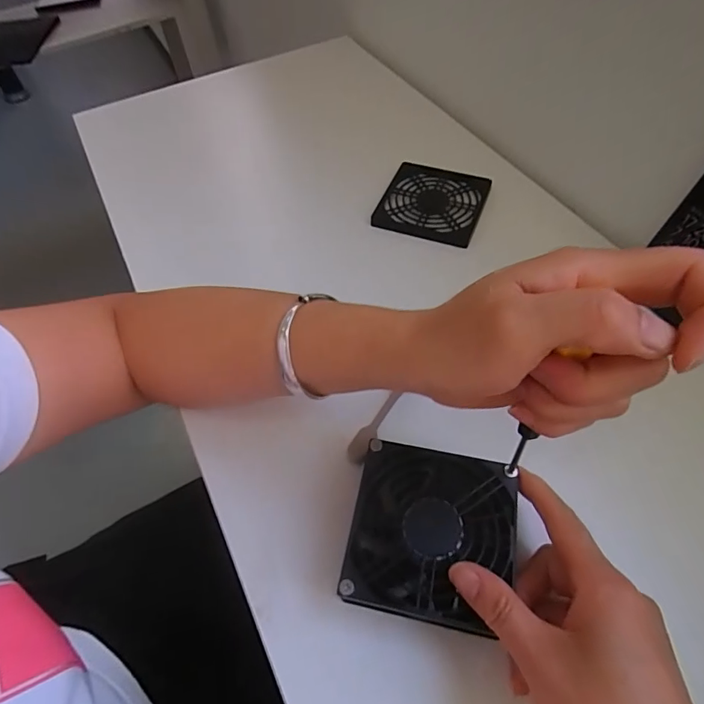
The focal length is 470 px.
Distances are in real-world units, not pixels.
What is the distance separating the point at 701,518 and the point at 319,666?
0.839ft

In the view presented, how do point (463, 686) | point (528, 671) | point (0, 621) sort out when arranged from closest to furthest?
1. point (528, 671)
2. point (0, 621)
3. point (463, 686)

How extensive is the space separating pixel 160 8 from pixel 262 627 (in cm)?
157.8

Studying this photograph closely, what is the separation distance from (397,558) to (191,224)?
0.770 m

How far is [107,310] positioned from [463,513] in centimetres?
26.0

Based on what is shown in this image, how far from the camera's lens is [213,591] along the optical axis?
1.514 feet

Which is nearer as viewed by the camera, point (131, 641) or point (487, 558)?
point (487, 558)

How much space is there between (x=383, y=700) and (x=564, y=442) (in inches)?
7.70

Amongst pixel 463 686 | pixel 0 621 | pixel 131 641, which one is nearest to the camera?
pixel 0 621

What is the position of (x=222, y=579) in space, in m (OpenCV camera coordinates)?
(-0.130, 0.228, 0.468)

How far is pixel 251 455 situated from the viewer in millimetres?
327

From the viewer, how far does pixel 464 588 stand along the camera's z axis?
0.783ft

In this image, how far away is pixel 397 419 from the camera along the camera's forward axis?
32.7cm

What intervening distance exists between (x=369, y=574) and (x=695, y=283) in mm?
202

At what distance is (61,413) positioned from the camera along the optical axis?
28.5 centimetres

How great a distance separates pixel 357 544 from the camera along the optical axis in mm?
266

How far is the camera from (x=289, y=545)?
0.295 meters

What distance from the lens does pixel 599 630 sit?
20.2 centimetres

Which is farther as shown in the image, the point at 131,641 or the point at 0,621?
the point at 131,641

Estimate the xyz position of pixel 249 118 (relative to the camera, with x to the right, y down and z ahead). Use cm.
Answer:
(-15.5, -35.2, 70.4)

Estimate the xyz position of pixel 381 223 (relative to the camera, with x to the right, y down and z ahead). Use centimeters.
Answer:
(2.8, -12.4, 45.1)

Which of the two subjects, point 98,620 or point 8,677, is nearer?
point 8,677

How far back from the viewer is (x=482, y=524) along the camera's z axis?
10.55 inches
